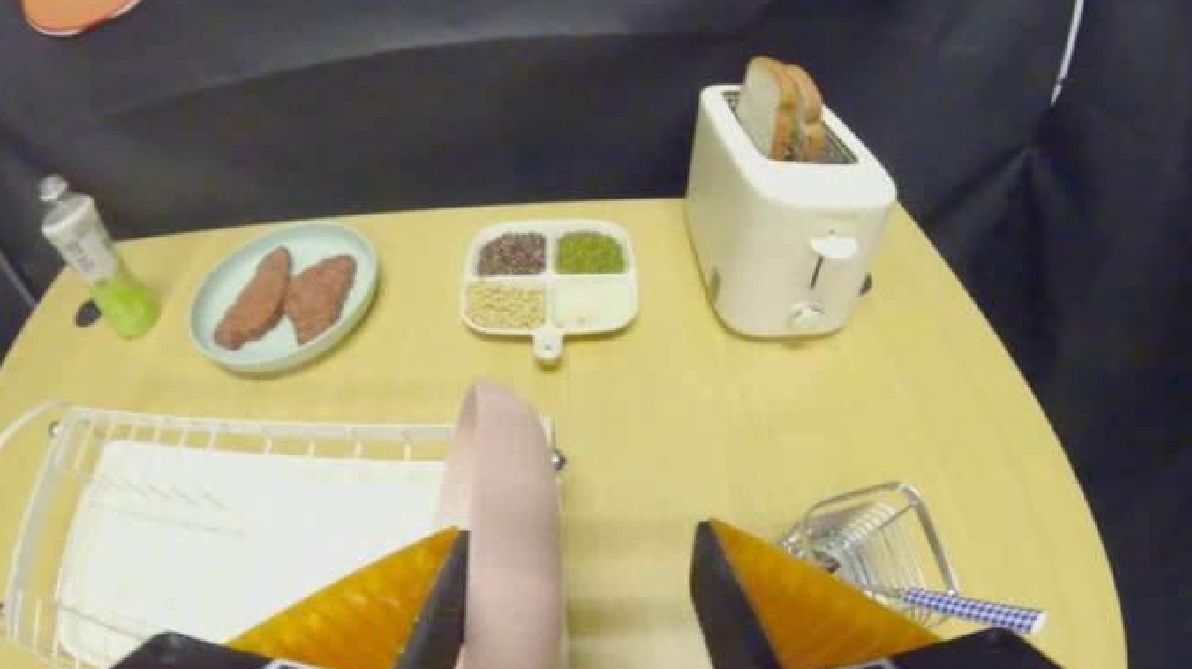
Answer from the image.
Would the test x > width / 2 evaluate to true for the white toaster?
yes

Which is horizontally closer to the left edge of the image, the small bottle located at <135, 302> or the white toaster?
the small bottle

